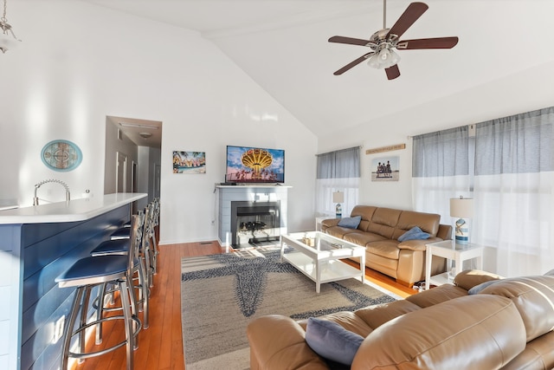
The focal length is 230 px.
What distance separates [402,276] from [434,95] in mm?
2590

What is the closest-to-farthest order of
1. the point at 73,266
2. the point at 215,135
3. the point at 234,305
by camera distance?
the point at 73,266 → the point at 234,305 → the point at 215,135

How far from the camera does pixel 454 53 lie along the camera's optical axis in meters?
2.77

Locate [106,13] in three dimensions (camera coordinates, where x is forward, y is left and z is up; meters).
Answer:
(4.23, 3.09, 3.11)

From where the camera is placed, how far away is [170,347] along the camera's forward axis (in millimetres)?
1862

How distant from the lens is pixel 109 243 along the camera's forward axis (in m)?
2.10

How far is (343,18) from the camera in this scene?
125 inches

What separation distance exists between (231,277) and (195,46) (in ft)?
15.1

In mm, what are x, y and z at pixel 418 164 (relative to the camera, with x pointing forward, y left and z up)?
(3662, -2225, 327)

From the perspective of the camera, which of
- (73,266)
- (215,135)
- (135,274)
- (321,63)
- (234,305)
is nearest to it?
(73,266)

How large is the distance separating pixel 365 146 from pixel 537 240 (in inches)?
109

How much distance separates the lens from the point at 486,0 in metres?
2.26

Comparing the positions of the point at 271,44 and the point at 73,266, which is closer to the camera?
the point at 73,266

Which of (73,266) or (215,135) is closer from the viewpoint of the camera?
(73,266)

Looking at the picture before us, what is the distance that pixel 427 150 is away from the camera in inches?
139

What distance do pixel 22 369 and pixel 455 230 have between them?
386 cm

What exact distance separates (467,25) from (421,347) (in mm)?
3287

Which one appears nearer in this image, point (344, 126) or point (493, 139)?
point (493, 139)

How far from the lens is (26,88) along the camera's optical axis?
12.4 feet

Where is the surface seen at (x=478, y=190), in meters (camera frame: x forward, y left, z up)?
(2.93, -2.53, -0.07)

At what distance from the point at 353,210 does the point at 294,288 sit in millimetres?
2387

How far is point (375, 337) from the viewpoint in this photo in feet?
2.36

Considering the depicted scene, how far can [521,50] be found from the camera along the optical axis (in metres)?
2.44
